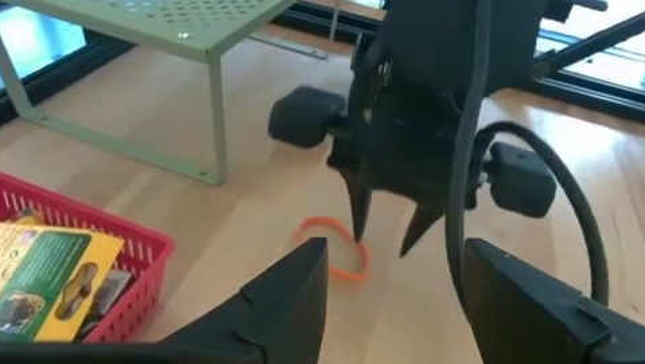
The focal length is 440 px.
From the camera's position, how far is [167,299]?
0.310m

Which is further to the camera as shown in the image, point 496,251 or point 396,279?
point 396,279

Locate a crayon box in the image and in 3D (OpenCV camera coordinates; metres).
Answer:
(20, 279), at (-0.163, 0.053, 0.247)

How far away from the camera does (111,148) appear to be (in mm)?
419

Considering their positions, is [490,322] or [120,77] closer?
[490,322]

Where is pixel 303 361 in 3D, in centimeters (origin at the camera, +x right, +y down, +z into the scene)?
(-0.3, 3.2, 7.9)

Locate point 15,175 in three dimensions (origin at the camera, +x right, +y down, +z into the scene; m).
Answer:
(-0.258, -0.005, 0.384)

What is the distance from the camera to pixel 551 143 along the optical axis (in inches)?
20.32

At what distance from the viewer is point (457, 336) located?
310 mm

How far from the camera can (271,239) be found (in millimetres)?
360

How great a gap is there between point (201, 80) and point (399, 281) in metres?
0.343

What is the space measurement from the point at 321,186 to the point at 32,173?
0.810 ft

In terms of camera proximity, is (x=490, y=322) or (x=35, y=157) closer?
(x=490, y=322)

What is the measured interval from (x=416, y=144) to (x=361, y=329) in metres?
0.152

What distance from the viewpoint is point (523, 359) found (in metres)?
0.073

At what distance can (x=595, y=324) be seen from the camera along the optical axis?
0.201 ft

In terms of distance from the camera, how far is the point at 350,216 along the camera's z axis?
0.389m

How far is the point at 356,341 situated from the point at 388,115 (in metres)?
0.164
